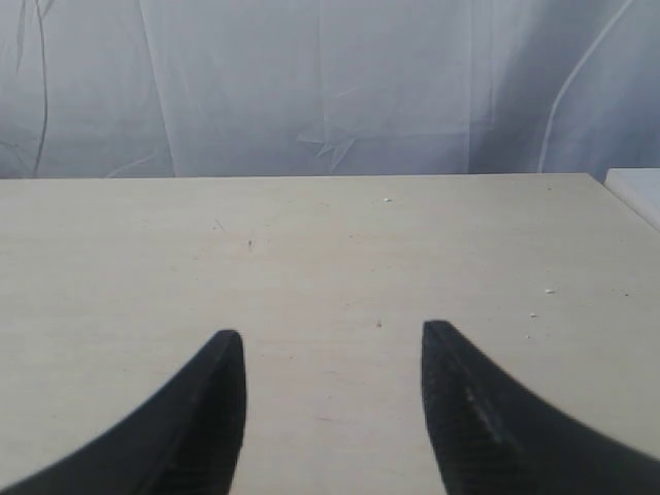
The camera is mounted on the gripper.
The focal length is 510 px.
I want to know how far pixel (x=571, y=33) is from pixel (x=649, y=52).
A) 8 centimetres B) 12 centimetres C) 5 centimetres D) 3 centimetres
=> B)
If I'm looking through this camera, how far away is pixel (x=123, y=263)?
A) 29 centimetres B) 51 centimetres C) 17 centimetres
=> B)
Please report the distance between the lens and pixel (x=649, y=52).
A) 72 centimetres B) 20 centimetres C) 38 centimetres D) 10 centimetres
=> A)
Could you tell me how far apart pixel (x=396, y=425) and pixel (x=312, y=327) really are?
A) 6 centimetres B) 11 centimetres
=> B)
Depth reading at pixel (x=396, y=425)?
A) 34 centimetres B) 21 centimetres C) 8 centimetres D) 13 centimetres
=> A)
Would you say pixel (x=571, y=33) or pixel (x=223, y=257) is farther from the camera?
A) pixel (x=223, y=257) B) pixel (x=571, y=33)
=> B)
Could you work out the distance between pixel (x=123, y=263) and pixel (x=472, y=159)?
A) 55 centimetres B) 96 centimetres
=> A)
